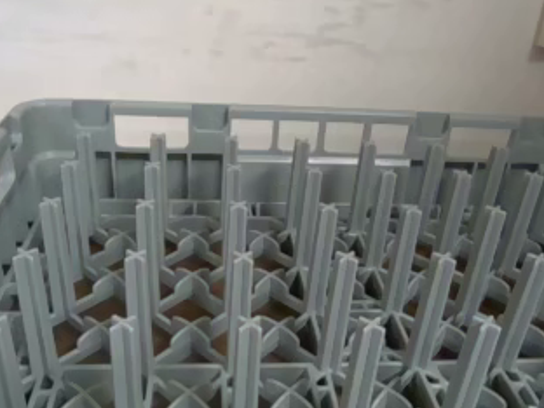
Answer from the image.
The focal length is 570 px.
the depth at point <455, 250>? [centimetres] 44.2 cm
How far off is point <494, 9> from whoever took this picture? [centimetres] 59.6 cm
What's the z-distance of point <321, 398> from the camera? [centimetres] 30.5 cm
